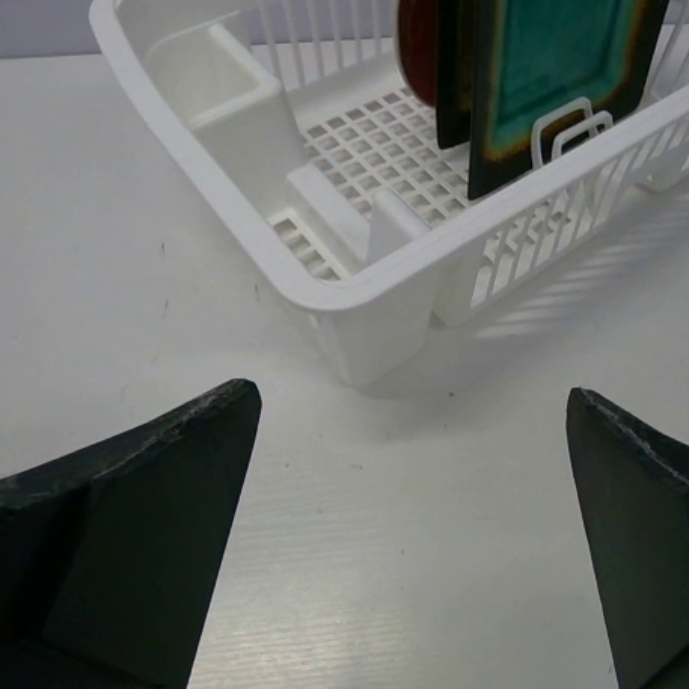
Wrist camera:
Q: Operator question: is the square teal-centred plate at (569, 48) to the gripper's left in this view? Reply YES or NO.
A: NO.
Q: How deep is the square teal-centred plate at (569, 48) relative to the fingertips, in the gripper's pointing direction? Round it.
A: 36 cm more.
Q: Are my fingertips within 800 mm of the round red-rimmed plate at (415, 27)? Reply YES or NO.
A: YES.
